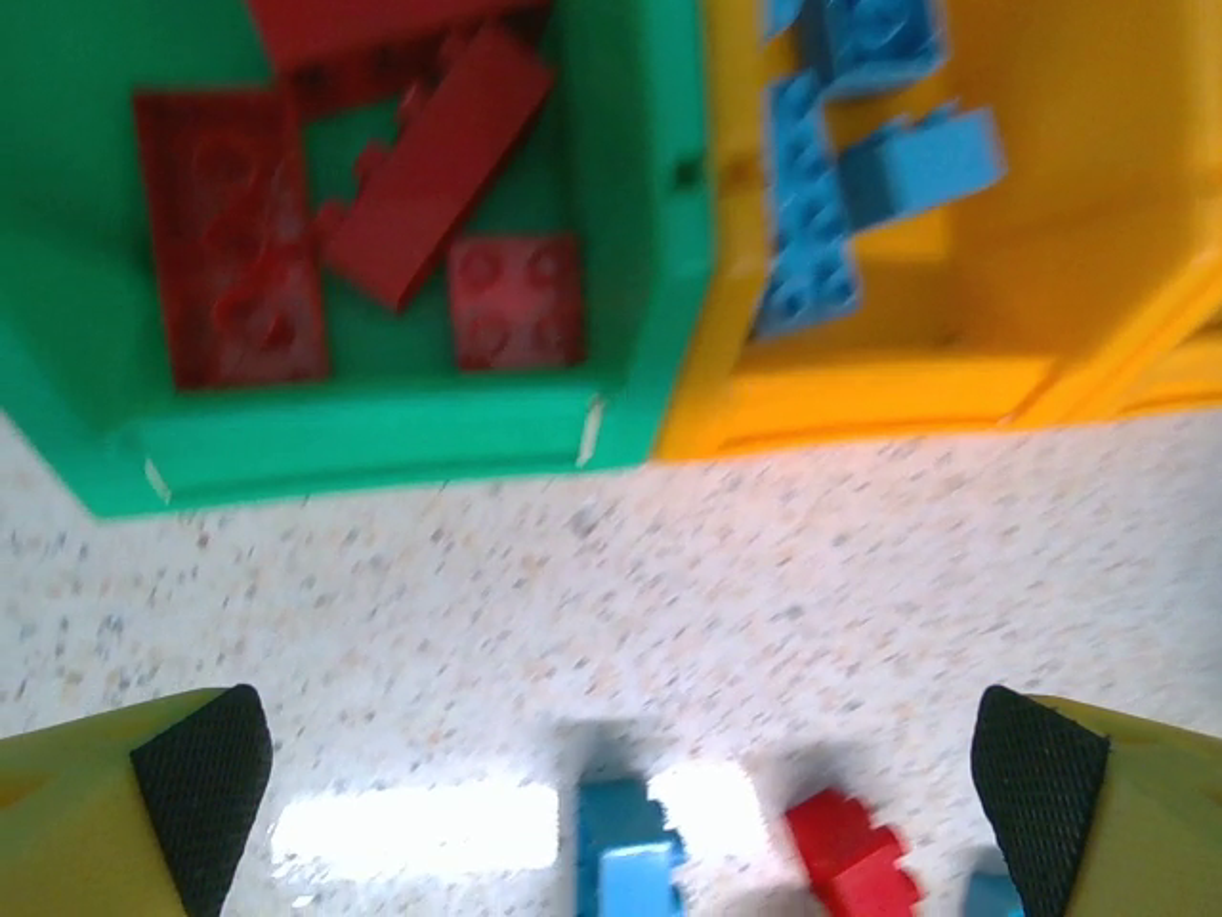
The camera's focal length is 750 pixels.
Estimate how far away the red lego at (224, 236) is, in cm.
15.4
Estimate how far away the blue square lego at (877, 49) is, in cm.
19.3
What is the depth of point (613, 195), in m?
0.150
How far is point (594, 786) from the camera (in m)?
0.215
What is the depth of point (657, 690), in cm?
21.9
